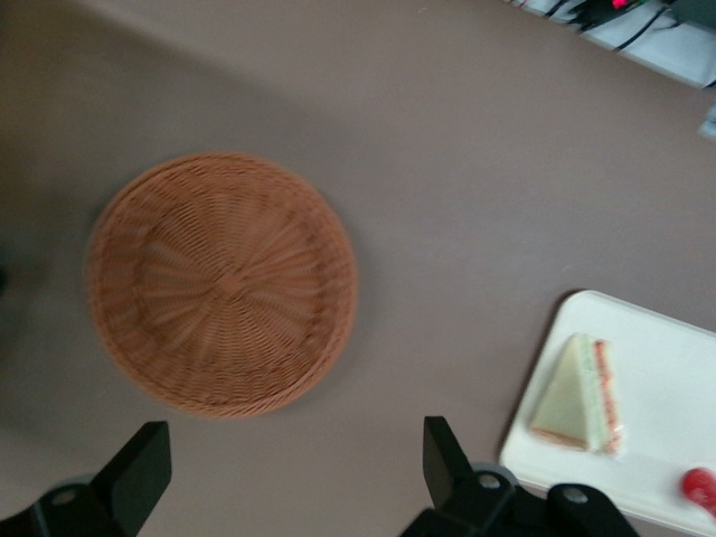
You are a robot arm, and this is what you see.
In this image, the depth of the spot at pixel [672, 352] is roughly 0.563 m.
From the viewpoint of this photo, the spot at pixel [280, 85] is 0.501 m away.
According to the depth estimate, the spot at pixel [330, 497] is 0.569 m from the camera.
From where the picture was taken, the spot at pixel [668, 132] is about 0.529 m away.
